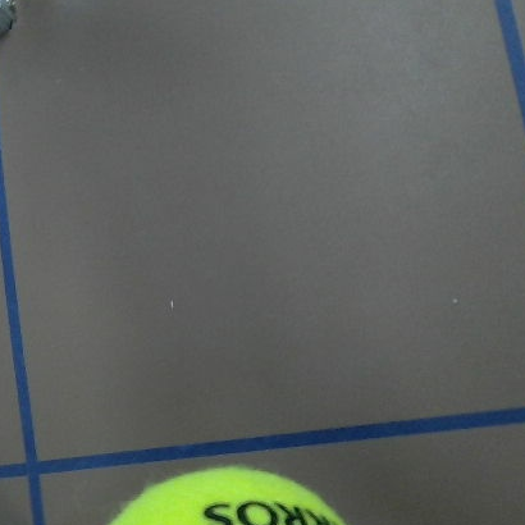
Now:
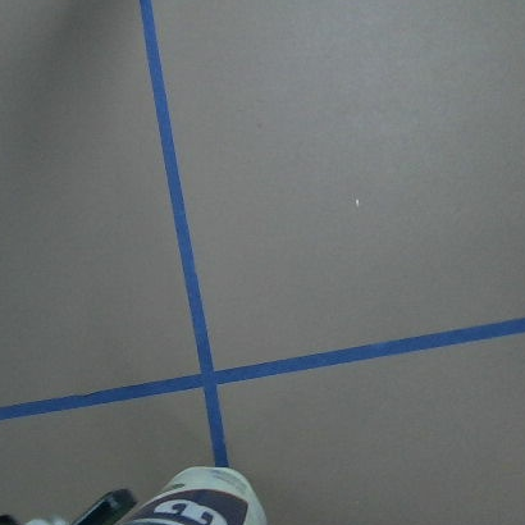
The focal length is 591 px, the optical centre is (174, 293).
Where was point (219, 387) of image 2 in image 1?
[41, 477]
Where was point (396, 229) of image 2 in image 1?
[205, 331]
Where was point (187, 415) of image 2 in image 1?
[12, 501]
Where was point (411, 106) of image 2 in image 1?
[227, 204]
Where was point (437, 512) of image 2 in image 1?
out of view
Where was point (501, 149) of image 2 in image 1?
[310, 252]
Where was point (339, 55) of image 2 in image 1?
[164, 149]
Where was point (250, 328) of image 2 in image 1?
[70, 422]
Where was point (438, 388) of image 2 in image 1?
hidden
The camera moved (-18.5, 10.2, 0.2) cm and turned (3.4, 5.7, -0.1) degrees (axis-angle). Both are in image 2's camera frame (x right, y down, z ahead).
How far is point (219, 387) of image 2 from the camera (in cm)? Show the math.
Same point in image 1: (41, 477)
Lens distortion: small
With the camera's turn undone = (41, 477) rotated by (-3.4, -5.7, 0.1) degrees = (-26, 522)
Parallax in x = -26 - 219 = -245 px
Pixels from centre = -26 - 174 = -200 px
Depth = (focal length * move right - pixels from centre * move ahead) / parallax = (591 * (-18.5) - (-200) * 0.2) / (-245) = (-10933.5 - (-40)) / (-245) = -10893.5 / (-245) = 44.5 cm
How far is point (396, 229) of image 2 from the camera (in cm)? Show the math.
Same point in image 1: (205, 331)
Lens distortion: small
With the camera's turn undone = (205, 331) rotated by (-3.4, -5.7, 0.1) degrees = (146, 366)
Parallax in x = 146 - 396 = -250 px
Pixels from centre = 146 - 174 = -28 px
Depth = (focal length * move right - pixels from centre * move ahead) / parallax = (591 * (-18.5) - (-28) * 0.2) / (-250) = (-10933.5 - (-5.6)) / (-250) = -10927.9 / (-250) = 43.7 cm
